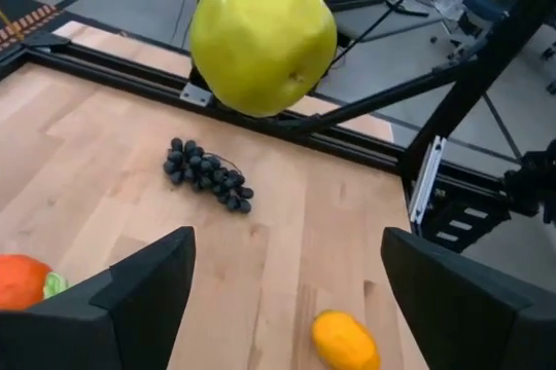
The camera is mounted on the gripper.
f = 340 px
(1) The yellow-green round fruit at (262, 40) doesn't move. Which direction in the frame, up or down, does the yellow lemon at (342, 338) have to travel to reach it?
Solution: Up.
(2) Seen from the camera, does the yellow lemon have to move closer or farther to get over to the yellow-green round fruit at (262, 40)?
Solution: Closer.
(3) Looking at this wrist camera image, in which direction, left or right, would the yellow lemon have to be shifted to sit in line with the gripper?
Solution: Left.
